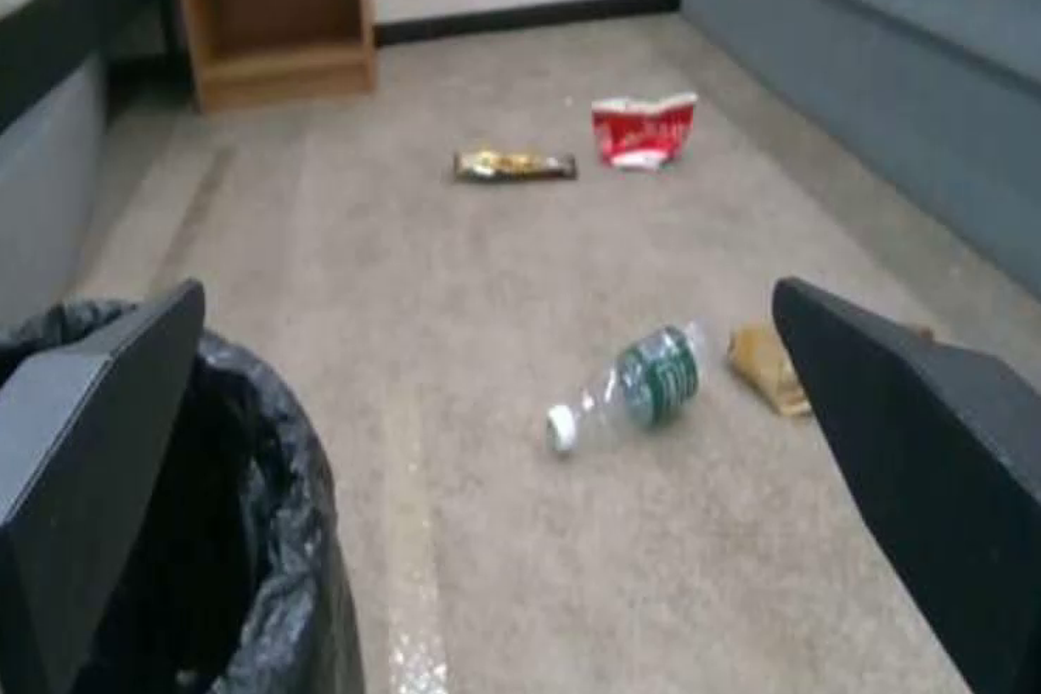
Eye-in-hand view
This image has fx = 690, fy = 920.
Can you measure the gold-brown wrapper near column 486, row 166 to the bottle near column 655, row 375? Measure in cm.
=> Estimated: 56cm.
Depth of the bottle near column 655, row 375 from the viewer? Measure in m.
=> Estimated at 0.65m.
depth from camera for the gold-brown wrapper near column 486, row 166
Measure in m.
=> The gold-brown wrapper near column 486, row 166 sits about 1.16m away.
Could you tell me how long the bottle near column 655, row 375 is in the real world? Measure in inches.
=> 7in or so.
